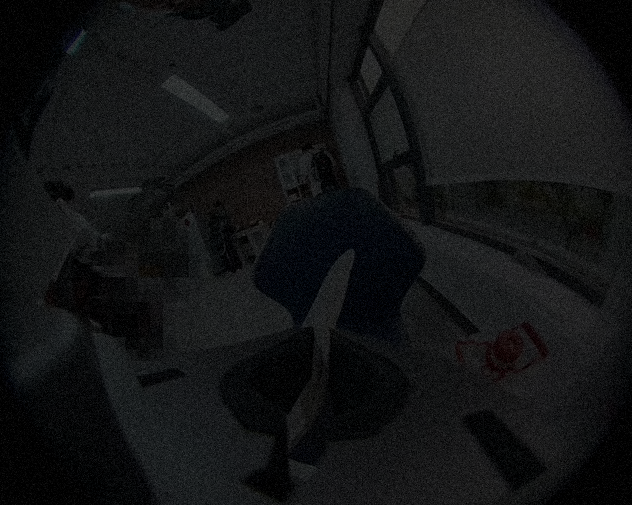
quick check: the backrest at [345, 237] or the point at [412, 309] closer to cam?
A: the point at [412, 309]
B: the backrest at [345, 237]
B
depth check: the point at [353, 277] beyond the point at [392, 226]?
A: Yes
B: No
A
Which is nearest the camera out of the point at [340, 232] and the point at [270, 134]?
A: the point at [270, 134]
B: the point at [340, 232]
B
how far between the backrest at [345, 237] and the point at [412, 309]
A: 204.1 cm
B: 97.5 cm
B
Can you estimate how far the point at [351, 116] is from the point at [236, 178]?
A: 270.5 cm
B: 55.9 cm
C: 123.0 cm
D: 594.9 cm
A
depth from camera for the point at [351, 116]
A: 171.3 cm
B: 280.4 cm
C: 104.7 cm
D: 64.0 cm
A
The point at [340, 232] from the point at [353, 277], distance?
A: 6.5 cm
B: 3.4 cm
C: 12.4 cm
C
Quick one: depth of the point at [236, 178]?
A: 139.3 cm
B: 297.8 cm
B
